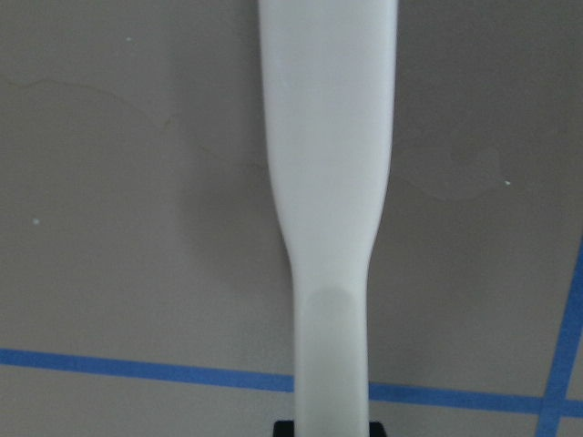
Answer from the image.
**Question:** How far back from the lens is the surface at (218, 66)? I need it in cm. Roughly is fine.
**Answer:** Somewhere near 18 centimeters.

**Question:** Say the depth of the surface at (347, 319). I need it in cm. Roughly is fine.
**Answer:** 16 centimeters.

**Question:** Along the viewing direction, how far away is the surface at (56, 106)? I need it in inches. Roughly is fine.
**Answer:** 7 inches or so.

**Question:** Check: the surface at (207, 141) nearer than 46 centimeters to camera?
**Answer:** yes

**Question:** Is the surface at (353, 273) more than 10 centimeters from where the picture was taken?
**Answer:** yes

